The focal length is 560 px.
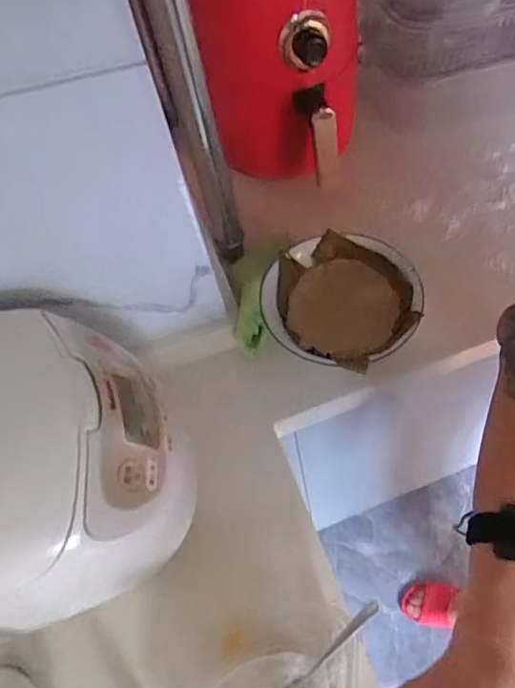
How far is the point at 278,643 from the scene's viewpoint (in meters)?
0.527

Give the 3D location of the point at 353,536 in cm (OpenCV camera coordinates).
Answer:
(25.0, 50.2, 137.2)

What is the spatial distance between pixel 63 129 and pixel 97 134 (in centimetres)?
2.4

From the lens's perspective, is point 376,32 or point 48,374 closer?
point 48,374

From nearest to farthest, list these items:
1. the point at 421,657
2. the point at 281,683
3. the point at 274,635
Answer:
the point at 281,683
the point at 274,635
the point at 421,657

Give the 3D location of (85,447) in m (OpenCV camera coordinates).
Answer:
(-0.129, 0.084, 0.457)

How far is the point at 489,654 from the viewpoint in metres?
0.293

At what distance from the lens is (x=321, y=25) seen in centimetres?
68.7

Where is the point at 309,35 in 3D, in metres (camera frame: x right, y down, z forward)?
(0.068, -0.346, 0.690)

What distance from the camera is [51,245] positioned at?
570mm

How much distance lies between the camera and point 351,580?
1.347 metres

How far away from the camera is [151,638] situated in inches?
21.79

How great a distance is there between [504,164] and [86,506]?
77.5cm

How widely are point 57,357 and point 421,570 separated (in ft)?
3.805

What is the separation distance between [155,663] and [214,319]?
383 mm

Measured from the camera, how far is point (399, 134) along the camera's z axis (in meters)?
0.884

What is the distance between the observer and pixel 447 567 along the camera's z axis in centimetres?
133.4

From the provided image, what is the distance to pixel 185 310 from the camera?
687mm

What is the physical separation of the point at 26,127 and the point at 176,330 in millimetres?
280

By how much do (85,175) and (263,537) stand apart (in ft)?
1.266

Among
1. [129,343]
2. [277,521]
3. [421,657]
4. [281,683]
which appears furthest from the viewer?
[421,657]

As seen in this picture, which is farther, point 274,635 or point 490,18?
point 490,18

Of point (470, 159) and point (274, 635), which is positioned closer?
point (274, 635)
